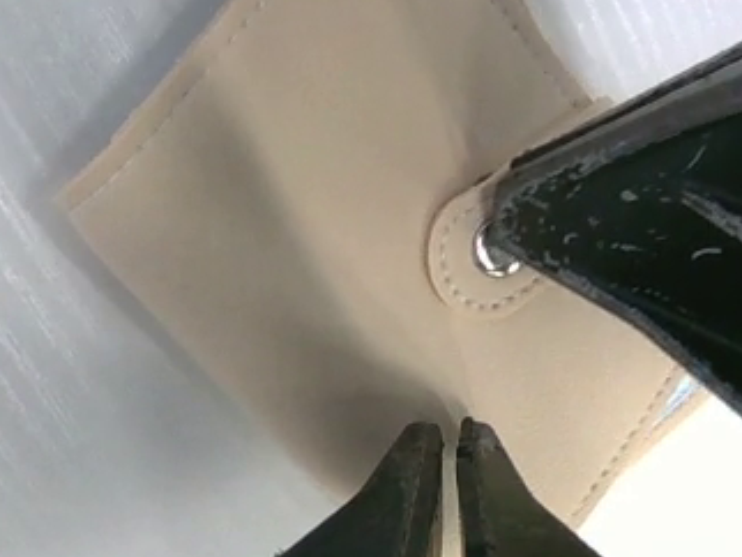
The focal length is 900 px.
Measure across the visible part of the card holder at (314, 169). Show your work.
Real size ≈ 8.0 cm
Edge pixels: (245, 407), (574, 78)
Size in the image = √((574 - 245)² + (407 - 78)²) = 465 px
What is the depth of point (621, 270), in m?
0.126
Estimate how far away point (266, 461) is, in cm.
14.8
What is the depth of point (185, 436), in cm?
14.1
